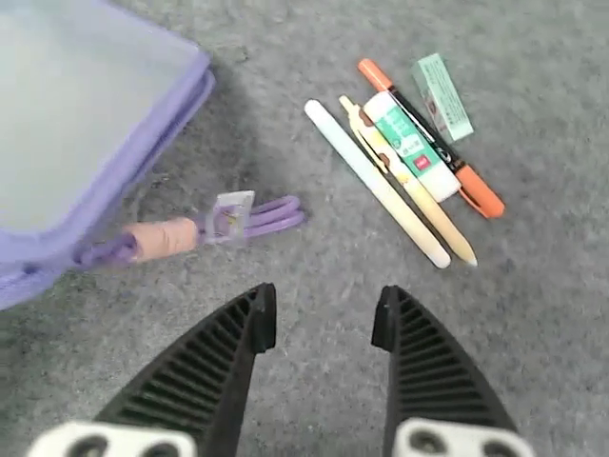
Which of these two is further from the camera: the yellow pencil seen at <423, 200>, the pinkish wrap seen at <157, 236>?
The yellow pencil
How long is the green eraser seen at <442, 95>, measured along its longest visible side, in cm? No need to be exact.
6 centimetres
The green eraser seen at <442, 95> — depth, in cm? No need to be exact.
29 centimetres
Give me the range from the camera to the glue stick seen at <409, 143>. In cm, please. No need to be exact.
28 centimetres
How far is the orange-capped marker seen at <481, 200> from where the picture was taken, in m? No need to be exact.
0.29 metres
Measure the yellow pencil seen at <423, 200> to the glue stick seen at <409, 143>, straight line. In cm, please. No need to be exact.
4 centimetres
